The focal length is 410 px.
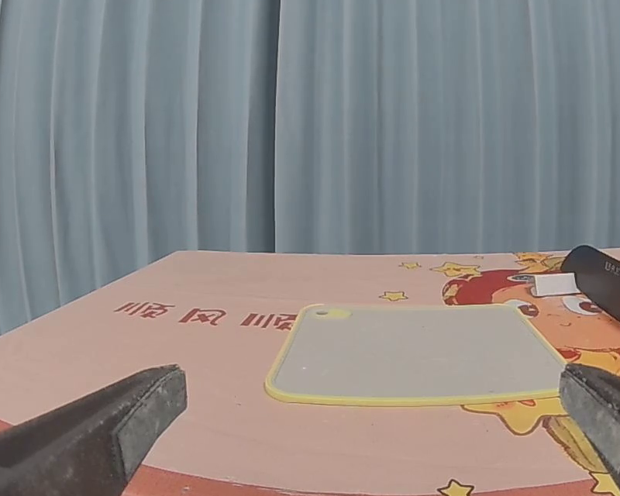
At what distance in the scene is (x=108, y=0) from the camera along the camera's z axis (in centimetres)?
118.8

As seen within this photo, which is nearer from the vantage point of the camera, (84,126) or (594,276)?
(594,276)

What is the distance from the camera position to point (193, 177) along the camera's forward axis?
4.121 feet

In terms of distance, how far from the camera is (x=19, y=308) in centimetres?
149.7

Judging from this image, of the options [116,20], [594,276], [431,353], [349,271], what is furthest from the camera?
[116,20]

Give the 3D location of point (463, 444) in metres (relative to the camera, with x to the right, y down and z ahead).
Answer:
(0.096, 0.131, 0.246)

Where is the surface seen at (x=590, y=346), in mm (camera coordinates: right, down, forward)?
(268, 107, 342)

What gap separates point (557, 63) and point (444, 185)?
55.4 cm

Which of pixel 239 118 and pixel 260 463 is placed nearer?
pixel 260 463

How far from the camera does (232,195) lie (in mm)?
1255

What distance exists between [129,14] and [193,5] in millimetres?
260

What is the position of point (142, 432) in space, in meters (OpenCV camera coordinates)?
(-0.040, 0.045, 0.093)

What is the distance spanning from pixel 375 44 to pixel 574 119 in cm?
69.2

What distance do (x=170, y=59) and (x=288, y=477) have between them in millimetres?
1312

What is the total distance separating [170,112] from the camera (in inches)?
49.30

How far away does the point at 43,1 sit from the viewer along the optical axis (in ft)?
4.057

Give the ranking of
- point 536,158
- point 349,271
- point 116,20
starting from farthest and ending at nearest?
point 116,20
point 536,158
point 349,271

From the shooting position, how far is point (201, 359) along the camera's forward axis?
376mm

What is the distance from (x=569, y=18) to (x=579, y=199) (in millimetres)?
603

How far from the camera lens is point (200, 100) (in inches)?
47.88

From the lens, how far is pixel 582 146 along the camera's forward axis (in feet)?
3.551

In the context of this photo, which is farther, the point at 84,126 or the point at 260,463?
the point at 84,126

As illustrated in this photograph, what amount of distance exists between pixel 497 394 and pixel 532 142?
106.1cm
